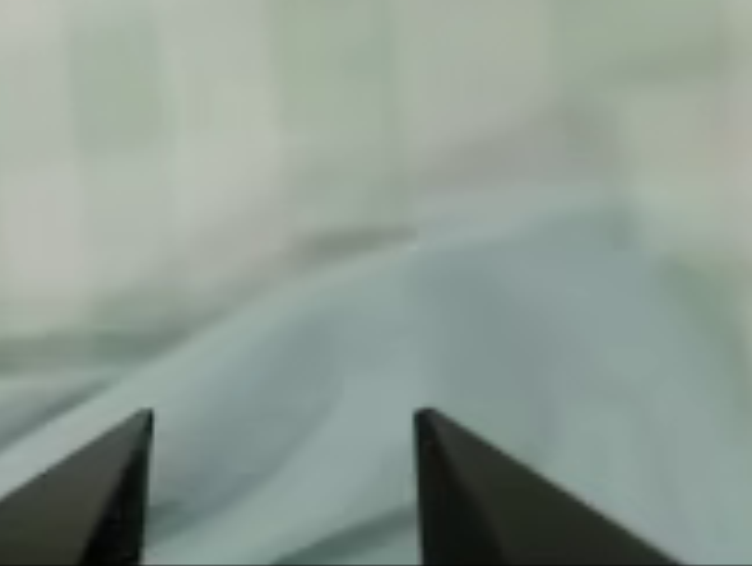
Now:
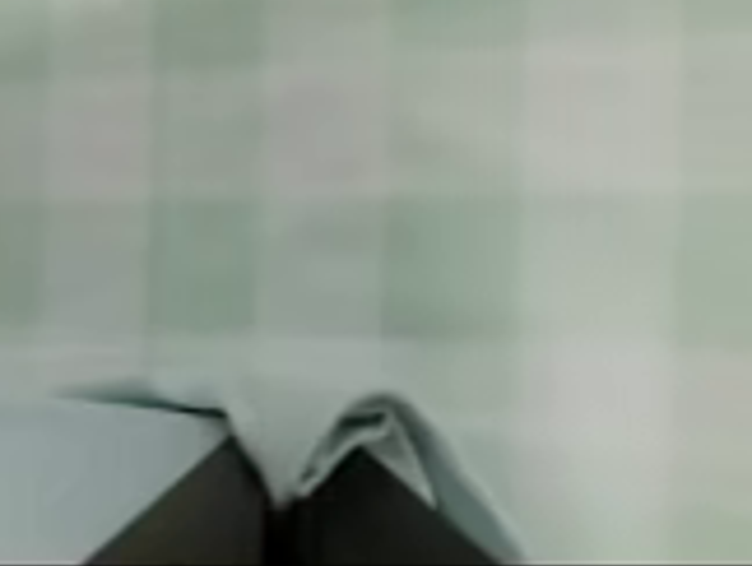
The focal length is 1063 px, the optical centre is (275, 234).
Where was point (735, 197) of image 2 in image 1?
out of view
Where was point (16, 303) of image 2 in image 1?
[150, 136]
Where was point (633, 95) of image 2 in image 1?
out of view
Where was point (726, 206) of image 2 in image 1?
out of view
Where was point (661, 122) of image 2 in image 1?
out of view
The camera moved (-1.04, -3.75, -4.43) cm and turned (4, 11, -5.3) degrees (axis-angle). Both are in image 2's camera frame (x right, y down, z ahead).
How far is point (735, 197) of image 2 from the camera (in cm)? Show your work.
Same point in image 1: out of view, so can't triangulate
Estimated depth ≈ 26.5 cm
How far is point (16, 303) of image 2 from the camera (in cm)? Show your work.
Same point in image 1: (150, 136)
Lens distortion: small
Corrected for the turn = (150, 136) rotated by (-4, -11, 5.3) degrees = (-56, 187)
Parallax in y = 187 - 303 = -116 px
Pixels from centre = 187 - 234 = -47 px
Depth = (focal length × move down - pixels from centre × move ahead) / parallax = (1063 × (-3.75) - (-47) × (-4.43)) / (-116) = (-3986.25 - 208.21) / (-116) = -4194.46 / (-116) = 36.2 cm
